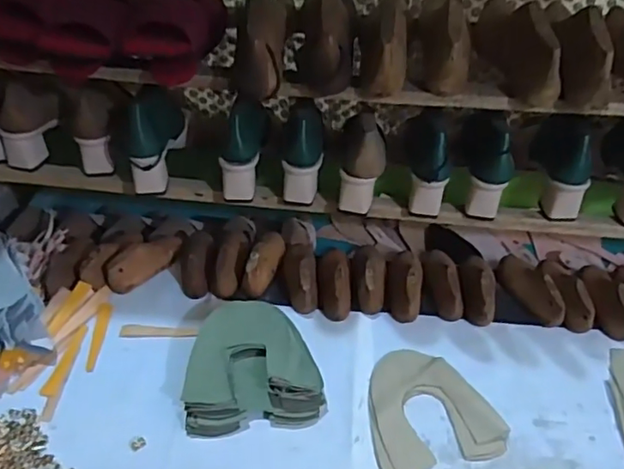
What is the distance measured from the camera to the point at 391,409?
0.696 metres

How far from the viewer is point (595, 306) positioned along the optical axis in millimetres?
809

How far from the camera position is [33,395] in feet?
2.329

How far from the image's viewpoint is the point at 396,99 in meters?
0.700

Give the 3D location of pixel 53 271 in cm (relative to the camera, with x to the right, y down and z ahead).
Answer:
(-38.5, 5.5, 81.7)

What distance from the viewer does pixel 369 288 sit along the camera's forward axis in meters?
0.797

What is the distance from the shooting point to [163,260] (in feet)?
2.889

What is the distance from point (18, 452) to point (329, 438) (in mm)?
374

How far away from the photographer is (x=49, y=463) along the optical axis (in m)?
0.635

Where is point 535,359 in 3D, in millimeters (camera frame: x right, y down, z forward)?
(315, 177, 772)

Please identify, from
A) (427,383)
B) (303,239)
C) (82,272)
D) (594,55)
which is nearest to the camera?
(594,55)

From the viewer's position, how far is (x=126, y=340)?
77.8 centimetres

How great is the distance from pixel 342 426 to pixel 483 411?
184 millimetres

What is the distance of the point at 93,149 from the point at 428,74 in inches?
20.04

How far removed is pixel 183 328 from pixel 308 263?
0.681 feet

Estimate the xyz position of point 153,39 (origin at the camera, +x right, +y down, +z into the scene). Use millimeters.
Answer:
(-191, -232, 678)

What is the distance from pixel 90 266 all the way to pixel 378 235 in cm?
57.0

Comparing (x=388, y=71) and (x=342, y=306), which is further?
(x=342, y=306)

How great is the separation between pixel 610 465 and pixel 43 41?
849mm

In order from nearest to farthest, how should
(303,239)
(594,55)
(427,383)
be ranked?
1. (594,55)
2. (427,383)
3. (303,239)

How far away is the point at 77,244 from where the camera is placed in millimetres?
923
